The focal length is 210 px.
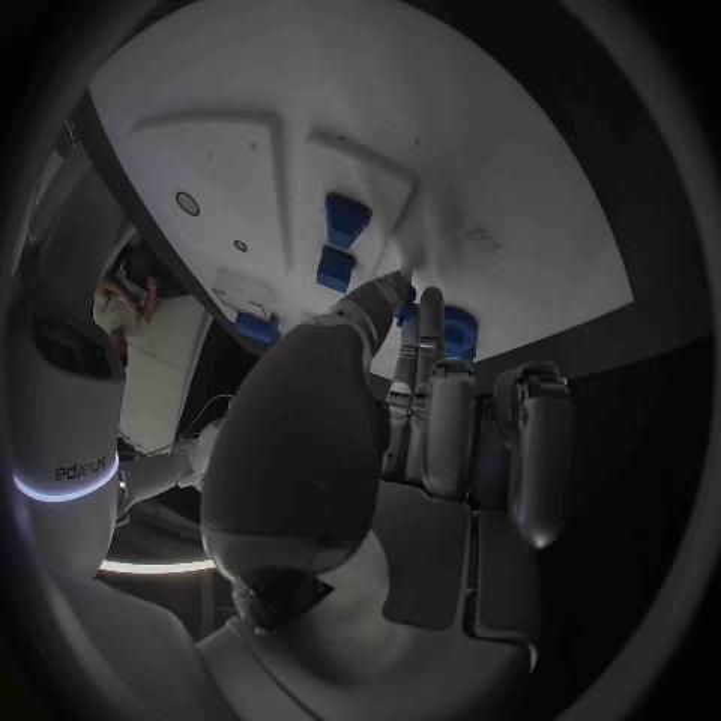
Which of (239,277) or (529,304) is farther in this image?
(239,277)

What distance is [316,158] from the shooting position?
0.244 feet

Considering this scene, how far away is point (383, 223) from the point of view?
0.100 meters

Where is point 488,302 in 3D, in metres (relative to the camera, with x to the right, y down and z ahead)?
(0.098, -0.037, 0.142)

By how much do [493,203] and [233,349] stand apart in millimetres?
1646

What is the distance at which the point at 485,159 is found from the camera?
0.063m

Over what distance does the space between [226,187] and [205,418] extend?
64.19 inches

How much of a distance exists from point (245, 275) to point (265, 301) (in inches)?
1.29

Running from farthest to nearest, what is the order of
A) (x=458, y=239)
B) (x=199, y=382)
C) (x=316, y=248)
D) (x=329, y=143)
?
1. (x=199, y=382)
2. (x=316, y=248)
3. (x=458, y=239)
4. (x=329, y=143)

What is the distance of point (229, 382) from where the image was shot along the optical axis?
4.381 feet

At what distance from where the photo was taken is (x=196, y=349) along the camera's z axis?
1283mm

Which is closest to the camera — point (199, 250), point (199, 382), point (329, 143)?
point (329, 143)

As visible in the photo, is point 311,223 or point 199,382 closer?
point 311,223

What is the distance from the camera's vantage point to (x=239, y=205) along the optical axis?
0.103 m

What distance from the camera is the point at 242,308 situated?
0.763 ft

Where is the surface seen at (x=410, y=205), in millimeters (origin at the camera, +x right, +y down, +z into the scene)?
(25, -66, 96)

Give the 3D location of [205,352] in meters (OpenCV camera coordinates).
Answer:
(-1.234, -0.057, 1.320)

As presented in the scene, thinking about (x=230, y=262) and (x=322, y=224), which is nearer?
(x=322, y=224)

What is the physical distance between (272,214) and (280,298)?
0.129 meters

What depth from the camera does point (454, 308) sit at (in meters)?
0.160

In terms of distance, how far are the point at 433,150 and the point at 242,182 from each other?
0.101 meters

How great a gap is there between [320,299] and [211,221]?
118 mm

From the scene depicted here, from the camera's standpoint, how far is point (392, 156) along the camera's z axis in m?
0.076
